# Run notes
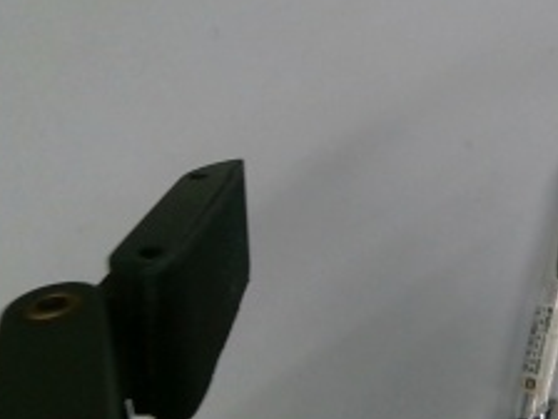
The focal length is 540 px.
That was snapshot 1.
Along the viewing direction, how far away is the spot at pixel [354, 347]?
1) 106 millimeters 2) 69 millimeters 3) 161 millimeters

3) 161 millimeters

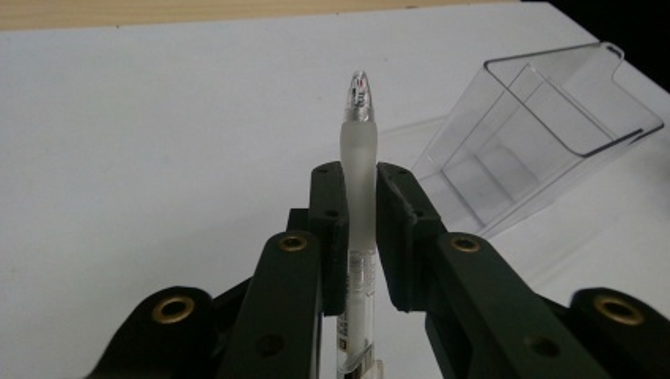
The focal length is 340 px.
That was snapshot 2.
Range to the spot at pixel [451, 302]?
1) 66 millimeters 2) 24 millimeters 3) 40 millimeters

1) 66 millimeters

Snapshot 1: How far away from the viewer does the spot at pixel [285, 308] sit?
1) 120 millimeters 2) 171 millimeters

2) 171 millimeters

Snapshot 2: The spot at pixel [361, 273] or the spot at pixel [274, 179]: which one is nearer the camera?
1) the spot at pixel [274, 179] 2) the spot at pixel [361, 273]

2) the spot at pixel [361, 273]

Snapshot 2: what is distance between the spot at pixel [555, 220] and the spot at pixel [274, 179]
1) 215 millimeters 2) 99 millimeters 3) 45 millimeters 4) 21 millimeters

1) 215 millimeters

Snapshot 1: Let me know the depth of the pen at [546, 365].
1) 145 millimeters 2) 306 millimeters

1) 145 millimeters

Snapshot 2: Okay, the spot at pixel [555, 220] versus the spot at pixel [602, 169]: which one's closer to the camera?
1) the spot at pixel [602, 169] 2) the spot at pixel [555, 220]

2) the spot at pixel [555, 220]

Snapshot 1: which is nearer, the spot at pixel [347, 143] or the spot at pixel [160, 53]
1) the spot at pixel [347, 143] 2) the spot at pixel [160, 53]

1) the spot at pixel [347, 143]

